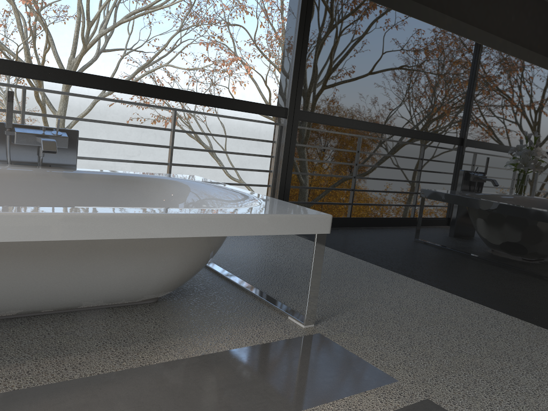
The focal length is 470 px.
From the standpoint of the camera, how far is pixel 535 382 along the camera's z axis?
5.94ft

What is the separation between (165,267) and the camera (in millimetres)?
1931

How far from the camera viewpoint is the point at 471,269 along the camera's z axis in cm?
278

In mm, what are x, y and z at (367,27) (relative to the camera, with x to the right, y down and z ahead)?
(687, -1278, 3491)

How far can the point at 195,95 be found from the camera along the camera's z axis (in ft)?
11.9

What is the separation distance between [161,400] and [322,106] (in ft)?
9.57

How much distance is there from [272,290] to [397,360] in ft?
2.80

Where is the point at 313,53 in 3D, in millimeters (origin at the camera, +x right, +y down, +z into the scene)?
(334, -1237, 3979)

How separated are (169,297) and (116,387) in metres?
0.82

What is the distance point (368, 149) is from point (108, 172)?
181 centimetres

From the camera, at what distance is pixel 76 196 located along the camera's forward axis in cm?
249

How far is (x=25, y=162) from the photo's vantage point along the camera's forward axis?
2.56m

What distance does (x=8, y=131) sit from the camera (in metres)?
2.45

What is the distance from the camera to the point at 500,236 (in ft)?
8.67

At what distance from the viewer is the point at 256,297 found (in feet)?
7.85

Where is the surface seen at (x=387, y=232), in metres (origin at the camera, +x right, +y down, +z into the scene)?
(0.79, 0.22, 3.30)

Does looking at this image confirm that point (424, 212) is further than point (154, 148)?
No

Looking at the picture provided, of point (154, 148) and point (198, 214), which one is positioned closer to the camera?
point (198, 214)

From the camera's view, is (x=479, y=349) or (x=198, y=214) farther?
(x=479, y=349)

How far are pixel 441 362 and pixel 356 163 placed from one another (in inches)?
75.0

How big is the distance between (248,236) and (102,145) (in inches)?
80.9

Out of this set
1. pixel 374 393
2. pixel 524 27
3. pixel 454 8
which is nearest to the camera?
pixel 374 393

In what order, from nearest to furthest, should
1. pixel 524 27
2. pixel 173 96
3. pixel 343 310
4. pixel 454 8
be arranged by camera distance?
pixel 343 310 → pixel 524 27 → pixel 454 8 → pixel 173 96
